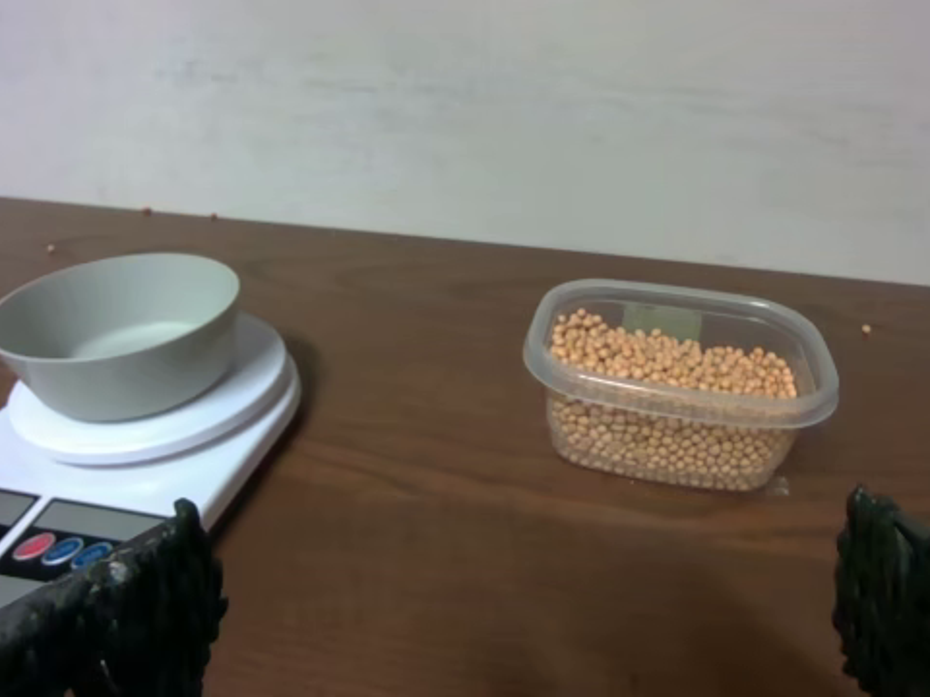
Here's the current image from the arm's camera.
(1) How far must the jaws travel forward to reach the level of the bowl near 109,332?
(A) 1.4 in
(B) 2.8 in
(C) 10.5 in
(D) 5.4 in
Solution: (C)
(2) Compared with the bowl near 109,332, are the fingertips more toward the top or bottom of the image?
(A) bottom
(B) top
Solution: (A)
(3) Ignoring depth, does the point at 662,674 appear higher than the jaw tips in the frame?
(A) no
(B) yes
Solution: (A)
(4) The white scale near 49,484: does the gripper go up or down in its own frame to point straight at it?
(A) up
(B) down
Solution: (B)
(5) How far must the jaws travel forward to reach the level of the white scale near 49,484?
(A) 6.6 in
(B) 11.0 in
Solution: (A)
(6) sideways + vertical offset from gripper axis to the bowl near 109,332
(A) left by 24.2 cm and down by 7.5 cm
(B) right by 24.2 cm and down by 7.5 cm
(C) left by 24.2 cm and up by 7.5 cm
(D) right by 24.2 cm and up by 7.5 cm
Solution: (A)
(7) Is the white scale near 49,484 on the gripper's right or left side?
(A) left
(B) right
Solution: (A)
